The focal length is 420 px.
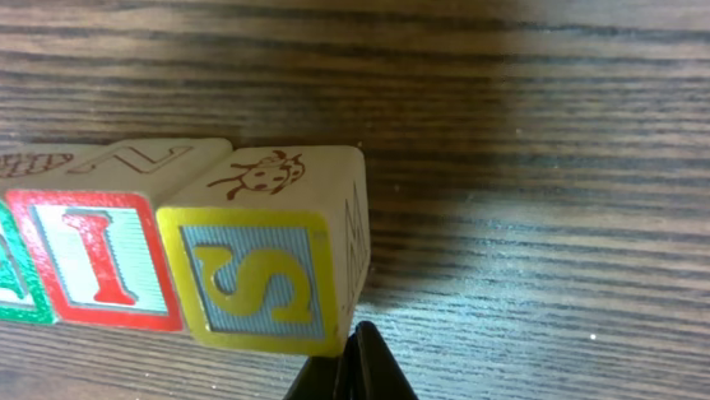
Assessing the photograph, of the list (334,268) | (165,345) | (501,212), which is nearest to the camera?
(334,268)

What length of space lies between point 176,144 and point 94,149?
0.020 m

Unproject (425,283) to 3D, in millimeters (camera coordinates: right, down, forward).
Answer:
(17, 20, 99)

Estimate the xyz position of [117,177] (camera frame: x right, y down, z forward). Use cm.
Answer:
(-4.3, -0.4, 7.4)

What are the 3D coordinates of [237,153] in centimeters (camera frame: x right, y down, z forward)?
(-2.6, -1.0, 9.0)

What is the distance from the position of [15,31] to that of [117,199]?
58 mm

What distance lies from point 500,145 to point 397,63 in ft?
0.085

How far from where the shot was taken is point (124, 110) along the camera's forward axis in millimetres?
95

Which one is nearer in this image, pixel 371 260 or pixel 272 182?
pixel 272 182

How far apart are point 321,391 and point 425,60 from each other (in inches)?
2.37

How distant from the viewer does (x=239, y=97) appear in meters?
0.088

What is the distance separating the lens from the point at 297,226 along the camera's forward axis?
2.53 inches

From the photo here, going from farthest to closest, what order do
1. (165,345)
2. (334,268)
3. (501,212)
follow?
1. (165,345)
2. (501,212)
3. (334,268)

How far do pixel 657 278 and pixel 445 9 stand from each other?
0.233 feet

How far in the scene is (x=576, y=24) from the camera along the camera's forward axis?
0.071m

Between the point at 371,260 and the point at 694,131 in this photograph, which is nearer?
the point at 694,131

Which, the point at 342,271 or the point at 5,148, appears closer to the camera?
the point at 342,271

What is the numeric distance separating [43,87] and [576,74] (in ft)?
0.381

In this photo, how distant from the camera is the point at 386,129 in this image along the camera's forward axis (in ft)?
0.278

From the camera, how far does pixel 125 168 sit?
0.078 m

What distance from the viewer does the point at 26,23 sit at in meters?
0.090

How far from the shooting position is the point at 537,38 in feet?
0.238

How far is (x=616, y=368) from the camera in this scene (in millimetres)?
99
